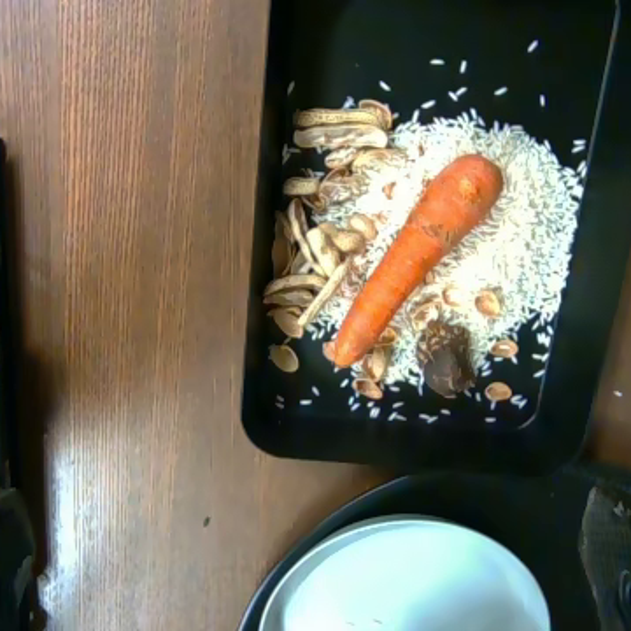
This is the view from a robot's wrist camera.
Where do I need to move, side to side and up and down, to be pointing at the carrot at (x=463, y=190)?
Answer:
7.7 cm right / 0.3 cm up.
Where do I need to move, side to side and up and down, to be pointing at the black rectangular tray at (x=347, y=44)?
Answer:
1.9 cm right / 7.0 cm up.
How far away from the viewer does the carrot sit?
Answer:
29.1 cm.
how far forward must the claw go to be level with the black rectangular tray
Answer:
26.1 cm.
